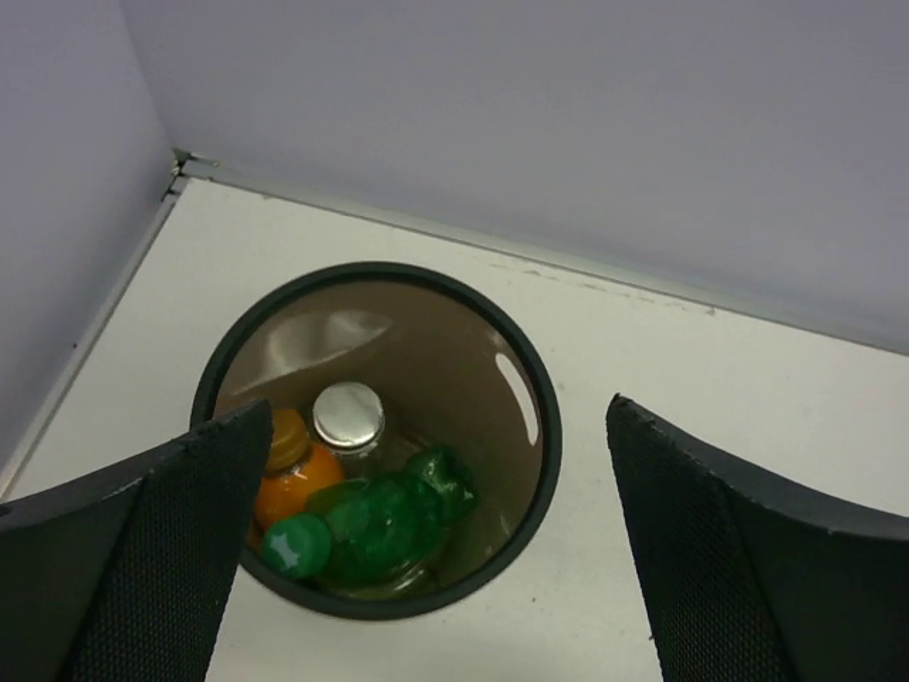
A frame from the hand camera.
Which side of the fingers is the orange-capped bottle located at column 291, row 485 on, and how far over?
left: 101 mm
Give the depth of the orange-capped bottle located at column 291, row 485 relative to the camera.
about 353 mm
